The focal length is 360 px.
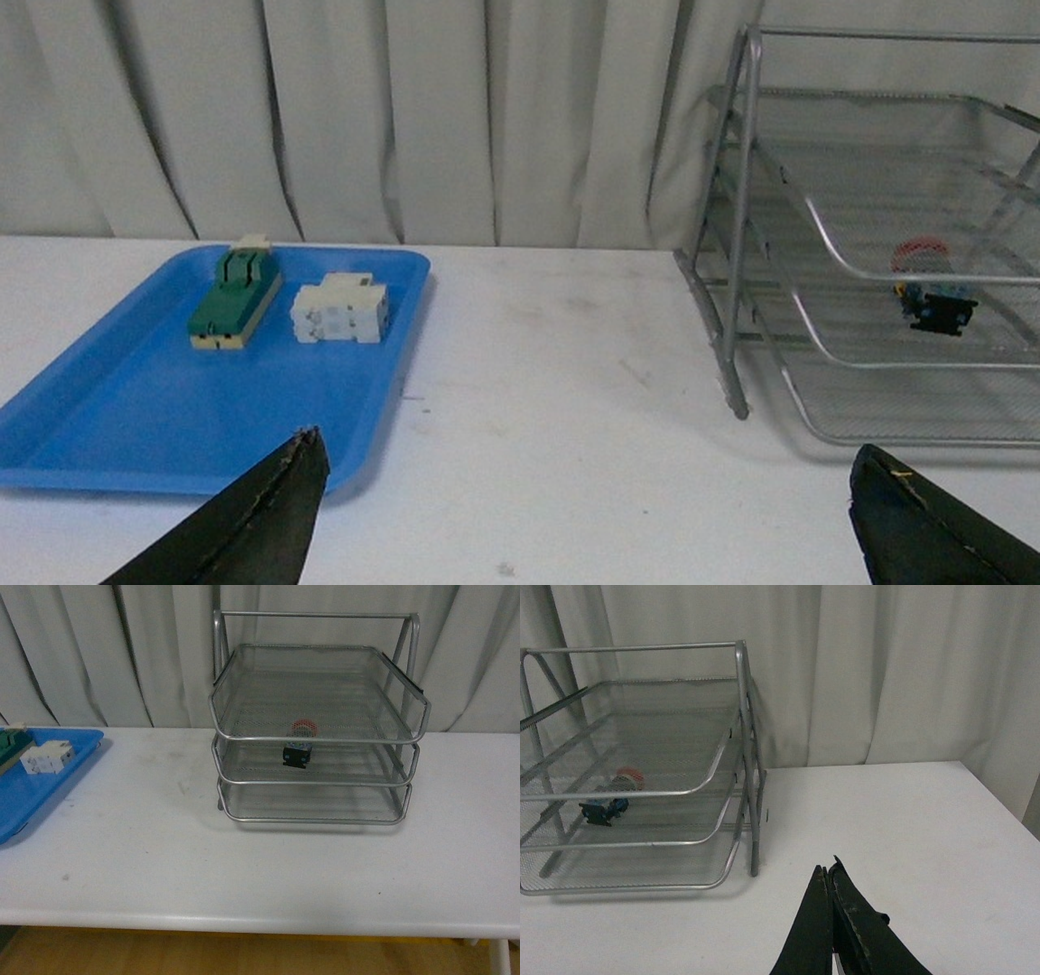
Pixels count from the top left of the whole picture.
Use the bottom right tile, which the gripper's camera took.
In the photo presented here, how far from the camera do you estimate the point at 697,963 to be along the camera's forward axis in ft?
1.18

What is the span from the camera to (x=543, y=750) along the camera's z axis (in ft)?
1.47

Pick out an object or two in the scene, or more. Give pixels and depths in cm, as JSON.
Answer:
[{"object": "rack", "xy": [630, 795], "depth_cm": 33.9}]

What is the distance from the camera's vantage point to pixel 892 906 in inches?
16.35

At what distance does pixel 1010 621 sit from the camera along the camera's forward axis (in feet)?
1.91

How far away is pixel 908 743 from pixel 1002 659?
207 mm

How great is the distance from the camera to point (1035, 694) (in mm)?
584

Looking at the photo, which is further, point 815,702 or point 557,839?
point 815,702

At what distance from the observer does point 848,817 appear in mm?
569

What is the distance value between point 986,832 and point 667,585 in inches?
23.68

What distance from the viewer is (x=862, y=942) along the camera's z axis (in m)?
0.07

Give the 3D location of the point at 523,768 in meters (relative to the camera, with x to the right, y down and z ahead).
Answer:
(-0.294, -0.014, 0.411)

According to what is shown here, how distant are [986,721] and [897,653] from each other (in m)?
0.23

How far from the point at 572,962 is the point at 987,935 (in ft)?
1.44

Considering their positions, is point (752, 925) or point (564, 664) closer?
point (752, 925)

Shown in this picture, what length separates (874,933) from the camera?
0.229 ft

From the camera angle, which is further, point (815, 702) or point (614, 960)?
point (815, 702)

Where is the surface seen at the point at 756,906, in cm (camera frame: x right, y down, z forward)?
(-2.7, 15.0, 42.2)
